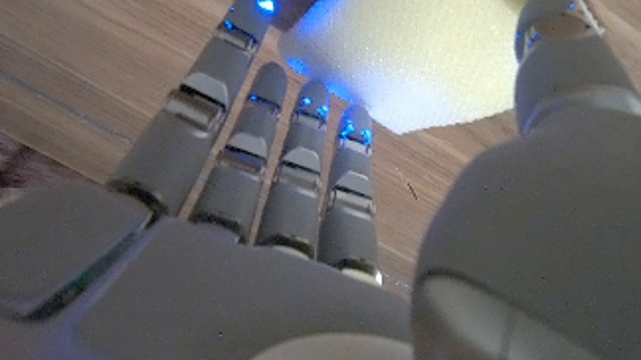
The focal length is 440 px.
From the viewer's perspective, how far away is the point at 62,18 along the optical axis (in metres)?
0.281

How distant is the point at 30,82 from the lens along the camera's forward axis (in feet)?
1.330

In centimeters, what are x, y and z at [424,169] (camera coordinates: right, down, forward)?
(6.3, -0.7, 26.4)

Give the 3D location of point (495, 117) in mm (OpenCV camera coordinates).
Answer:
(81, -27, 202)

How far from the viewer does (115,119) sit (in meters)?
0.402

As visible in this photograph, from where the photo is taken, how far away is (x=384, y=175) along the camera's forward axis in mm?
290

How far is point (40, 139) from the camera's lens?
56.6 centimetres

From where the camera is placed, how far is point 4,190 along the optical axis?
620mm

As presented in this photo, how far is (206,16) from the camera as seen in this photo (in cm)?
22.0

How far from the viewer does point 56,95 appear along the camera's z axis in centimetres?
41.0

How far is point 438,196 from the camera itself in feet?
0.945

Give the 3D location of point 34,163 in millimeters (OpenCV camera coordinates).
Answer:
(-410, -24, 636)
